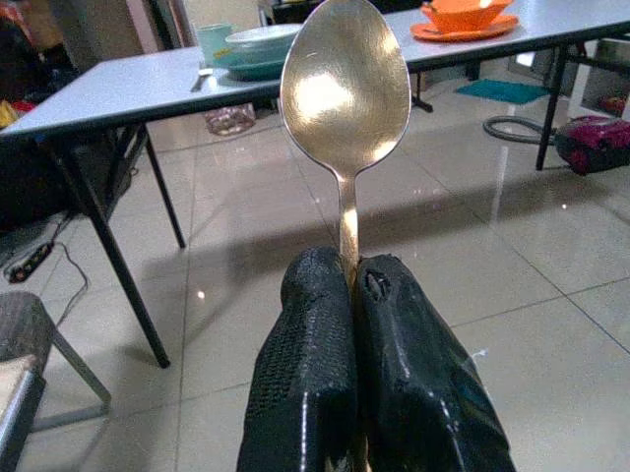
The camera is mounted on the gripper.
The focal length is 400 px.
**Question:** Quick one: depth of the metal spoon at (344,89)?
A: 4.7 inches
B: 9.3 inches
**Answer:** A

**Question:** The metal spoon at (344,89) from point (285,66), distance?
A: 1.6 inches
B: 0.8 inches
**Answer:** B

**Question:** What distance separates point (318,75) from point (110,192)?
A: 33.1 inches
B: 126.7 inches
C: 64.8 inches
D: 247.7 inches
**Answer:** A

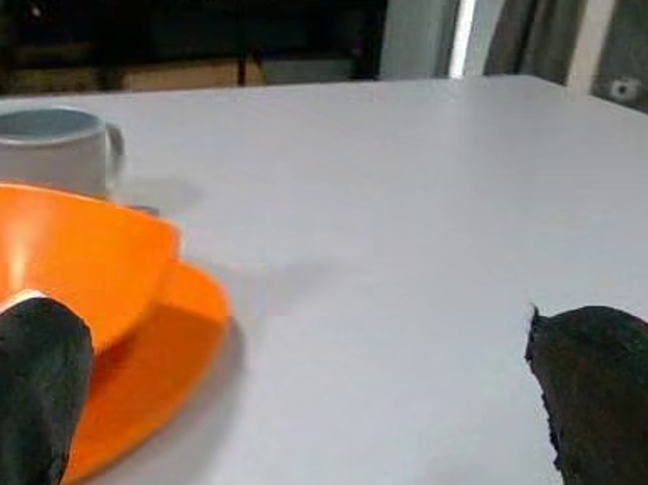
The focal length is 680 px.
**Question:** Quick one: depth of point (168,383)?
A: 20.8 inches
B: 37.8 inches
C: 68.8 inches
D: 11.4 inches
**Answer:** D

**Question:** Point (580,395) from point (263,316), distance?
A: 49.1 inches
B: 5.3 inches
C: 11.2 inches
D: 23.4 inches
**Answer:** C

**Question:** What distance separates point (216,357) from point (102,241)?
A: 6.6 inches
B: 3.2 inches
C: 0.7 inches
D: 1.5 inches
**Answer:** B

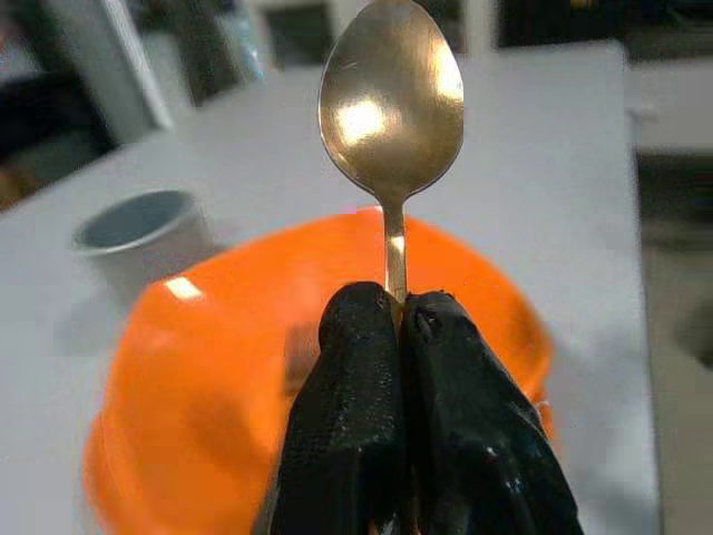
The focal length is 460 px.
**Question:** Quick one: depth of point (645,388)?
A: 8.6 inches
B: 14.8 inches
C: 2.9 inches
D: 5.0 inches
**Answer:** A

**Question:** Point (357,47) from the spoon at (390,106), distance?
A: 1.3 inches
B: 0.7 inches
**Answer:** B

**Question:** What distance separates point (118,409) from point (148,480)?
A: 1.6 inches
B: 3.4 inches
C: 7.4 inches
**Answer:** A

